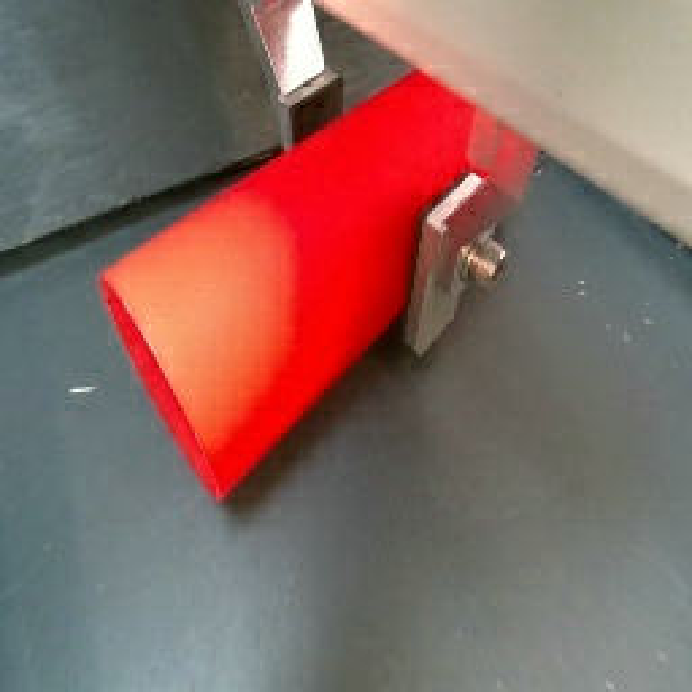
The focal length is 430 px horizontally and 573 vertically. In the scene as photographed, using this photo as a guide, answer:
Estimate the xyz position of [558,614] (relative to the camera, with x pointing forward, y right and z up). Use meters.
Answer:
(0.109, 0.057, -0.052)

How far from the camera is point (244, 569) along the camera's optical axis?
111 mm

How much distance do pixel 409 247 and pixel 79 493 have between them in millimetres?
110

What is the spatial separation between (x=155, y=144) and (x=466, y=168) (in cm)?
11.9

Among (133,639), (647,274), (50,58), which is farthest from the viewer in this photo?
(647,274)

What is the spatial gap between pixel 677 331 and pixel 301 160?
147 mm

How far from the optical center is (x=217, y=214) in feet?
0.355

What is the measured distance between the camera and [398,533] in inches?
4.61

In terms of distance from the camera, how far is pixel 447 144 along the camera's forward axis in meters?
0.138

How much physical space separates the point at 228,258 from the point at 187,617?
68 millimetres

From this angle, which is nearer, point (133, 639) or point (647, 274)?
point (133, 639)

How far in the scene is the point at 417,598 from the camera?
0.360 feet

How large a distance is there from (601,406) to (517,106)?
0.347 feet

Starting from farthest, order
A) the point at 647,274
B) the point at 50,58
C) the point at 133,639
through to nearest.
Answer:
the point at 647,274
the point at 50,58
the point at 133,639

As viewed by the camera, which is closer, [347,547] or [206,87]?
[347,547]

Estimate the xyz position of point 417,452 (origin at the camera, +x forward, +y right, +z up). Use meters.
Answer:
(0.129, 0.024, -0.024)

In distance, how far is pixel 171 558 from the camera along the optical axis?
0.111 meters

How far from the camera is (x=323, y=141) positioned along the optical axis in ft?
0.421

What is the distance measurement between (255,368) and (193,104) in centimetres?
11.1

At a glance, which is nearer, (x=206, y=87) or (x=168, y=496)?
(x=168, y=496)

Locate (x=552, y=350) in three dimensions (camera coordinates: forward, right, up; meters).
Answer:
(0.150, 0.077, 0.000)

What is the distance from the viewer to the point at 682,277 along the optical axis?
6.73 inches

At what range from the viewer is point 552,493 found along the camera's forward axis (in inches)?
4.92
